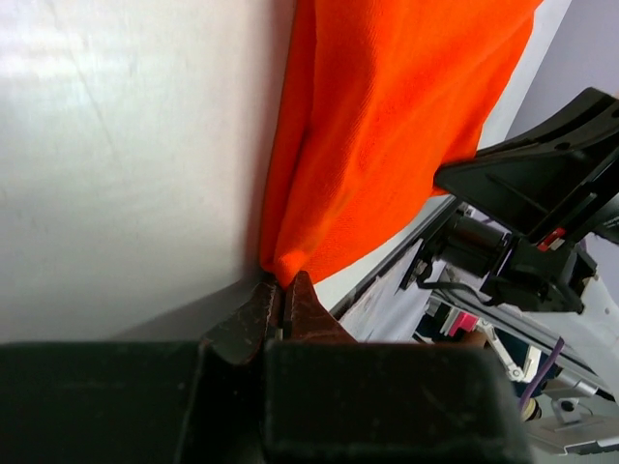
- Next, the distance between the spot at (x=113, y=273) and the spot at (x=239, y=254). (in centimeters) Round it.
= 5
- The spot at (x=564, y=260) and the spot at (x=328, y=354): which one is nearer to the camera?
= spot at (x=328, y=354)
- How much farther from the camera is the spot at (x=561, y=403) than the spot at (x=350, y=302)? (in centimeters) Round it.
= 57
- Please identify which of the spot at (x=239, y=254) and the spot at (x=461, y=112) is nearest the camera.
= spot at (x=239, y=254)
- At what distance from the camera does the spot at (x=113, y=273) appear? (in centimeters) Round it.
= 9
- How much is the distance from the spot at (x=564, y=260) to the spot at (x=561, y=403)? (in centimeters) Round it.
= 67
